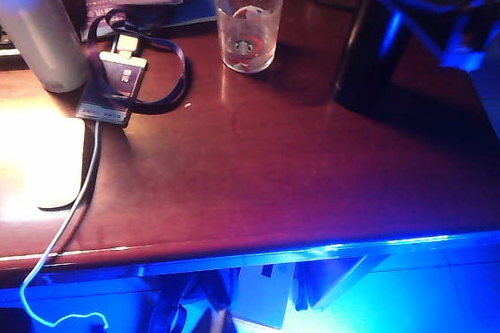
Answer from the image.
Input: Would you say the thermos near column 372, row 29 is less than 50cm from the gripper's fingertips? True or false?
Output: True.
